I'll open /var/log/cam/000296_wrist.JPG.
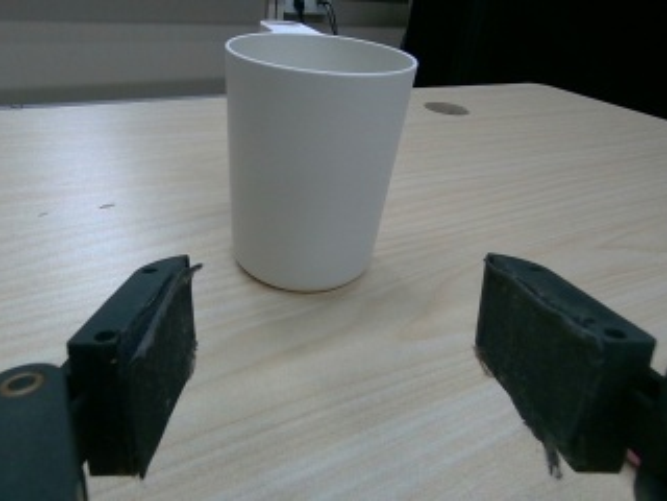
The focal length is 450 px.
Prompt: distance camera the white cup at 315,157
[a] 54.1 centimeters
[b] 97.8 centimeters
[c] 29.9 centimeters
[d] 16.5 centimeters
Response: d

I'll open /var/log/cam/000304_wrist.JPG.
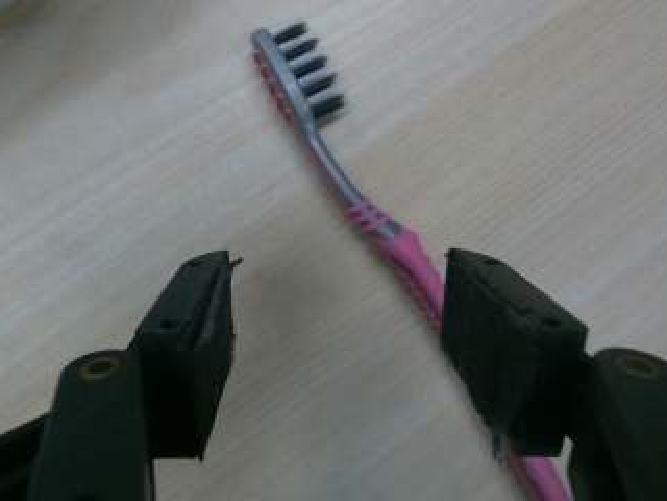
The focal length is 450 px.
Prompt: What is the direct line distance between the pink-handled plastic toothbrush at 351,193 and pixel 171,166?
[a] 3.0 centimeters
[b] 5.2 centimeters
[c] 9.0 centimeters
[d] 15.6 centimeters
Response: b

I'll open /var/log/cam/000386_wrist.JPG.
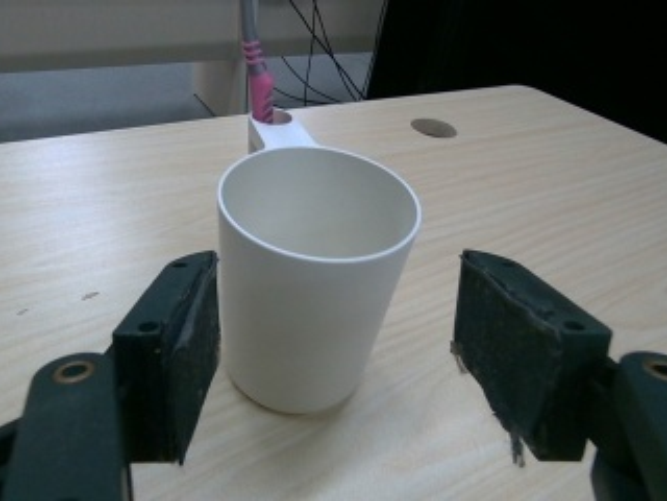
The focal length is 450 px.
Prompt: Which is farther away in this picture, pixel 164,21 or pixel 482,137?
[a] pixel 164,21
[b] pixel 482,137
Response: a

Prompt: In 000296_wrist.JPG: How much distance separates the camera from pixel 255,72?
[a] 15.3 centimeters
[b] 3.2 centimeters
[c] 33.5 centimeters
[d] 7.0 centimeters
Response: a

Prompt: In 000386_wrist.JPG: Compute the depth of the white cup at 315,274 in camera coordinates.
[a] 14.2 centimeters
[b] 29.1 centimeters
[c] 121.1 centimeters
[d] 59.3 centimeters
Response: a

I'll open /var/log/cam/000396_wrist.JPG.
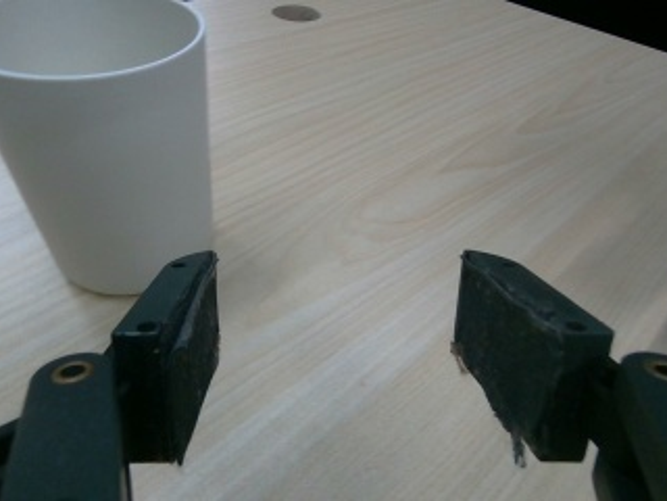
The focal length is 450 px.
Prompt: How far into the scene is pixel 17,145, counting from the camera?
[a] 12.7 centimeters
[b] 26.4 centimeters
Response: a

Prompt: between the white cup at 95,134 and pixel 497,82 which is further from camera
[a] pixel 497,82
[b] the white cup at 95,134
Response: a

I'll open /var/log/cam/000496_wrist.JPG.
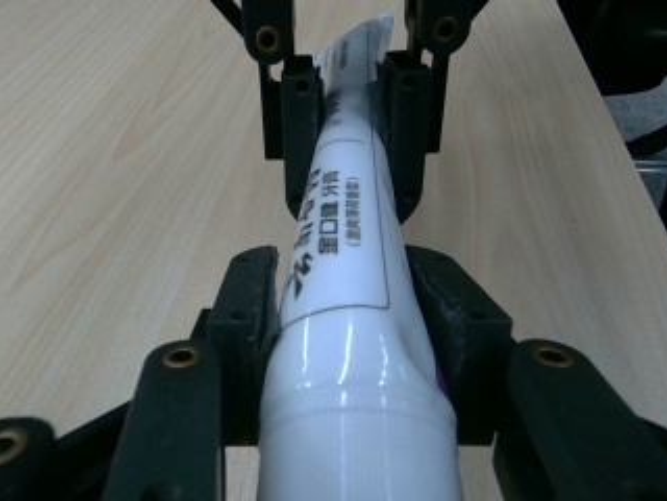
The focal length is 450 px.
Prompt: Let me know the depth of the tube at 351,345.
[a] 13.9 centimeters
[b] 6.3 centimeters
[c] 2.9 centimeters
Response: b

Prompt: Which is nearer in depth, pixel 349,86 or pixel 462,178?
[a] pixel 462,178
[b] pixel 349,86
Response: b

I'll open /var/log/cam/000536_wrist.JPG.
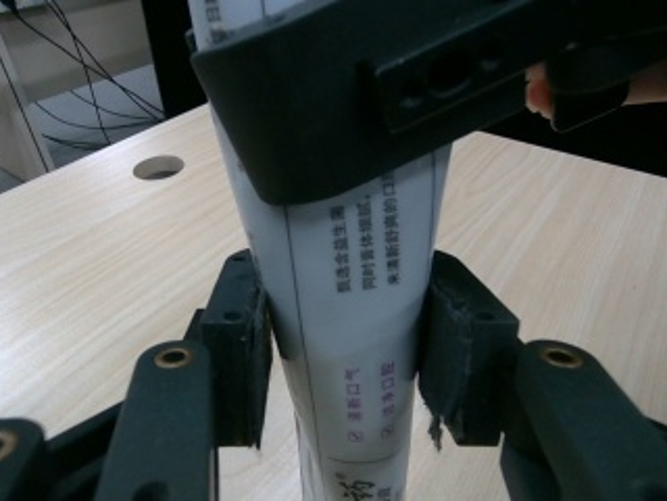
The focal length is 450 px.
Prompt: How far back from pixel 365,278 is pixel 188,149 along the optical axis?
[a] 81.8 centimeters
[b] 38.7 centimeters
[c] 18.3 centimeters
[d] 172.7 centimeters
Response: b

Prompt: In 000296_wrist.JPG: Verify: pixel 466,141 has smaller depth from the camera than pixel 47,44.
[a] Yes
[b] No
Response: a

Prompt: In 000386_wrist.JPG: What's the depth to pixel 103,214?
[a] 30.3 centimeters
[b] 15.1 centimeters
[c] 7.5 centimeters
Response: a

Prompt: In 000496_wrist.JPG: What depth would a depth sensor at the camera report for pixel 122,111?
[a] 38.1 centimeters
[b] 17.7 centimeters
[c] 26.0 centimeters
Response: c

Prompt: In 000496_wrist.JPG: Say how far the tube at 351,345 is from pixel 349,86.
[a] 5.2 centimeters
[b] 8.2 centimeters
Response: b

